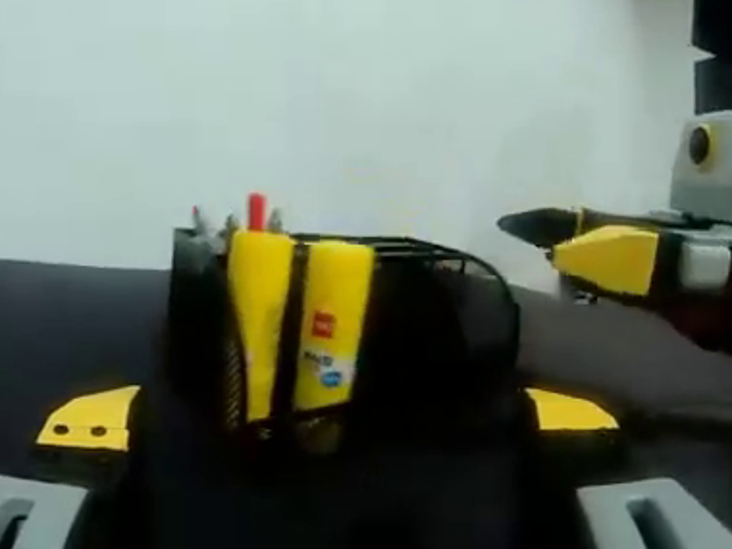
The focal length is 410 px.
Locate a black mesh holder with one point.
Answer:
[436,330]

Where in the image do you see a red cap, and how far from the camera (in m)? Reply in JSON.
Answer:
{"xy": [257, 210], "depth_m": 0.198}

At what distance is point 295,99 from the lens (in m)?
0.581

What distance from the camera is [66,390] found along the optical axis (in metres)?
0.198

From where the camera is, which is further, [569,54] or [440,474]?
[569,54]

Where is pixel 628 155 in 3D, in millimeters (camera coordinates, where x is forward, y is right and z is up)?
(1451, 1148, 462)

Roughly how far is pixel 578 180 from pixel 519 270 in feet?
1.351

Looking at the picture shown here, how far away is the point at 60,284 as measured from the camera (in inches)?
14.27

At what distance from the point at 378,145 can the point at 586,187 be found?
919mm

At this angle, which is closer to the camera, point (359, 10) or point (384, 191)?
point (359, 10)

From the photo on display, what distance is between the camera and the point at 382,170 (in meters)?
0.722

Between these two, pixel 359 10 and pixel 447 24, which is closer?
pixel 359 10

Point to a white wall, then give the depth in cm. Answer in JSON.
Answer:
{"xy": [282, 2], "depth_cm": 51.6}

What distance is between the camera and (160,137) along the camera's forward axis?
47.0cm

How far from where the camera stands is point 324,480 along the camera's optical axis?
18.5 centimetres

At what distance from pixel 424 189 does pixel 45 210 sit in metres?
0.663

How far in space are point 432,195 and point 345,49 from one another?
0.340 meters

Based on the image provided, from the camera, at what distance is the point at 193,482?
0.162 meters

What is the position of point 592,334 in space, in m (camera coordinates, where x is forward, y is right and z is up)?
(0.464, 0.288, -0.084)

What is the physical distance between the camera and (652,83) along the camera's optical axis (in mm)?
1566
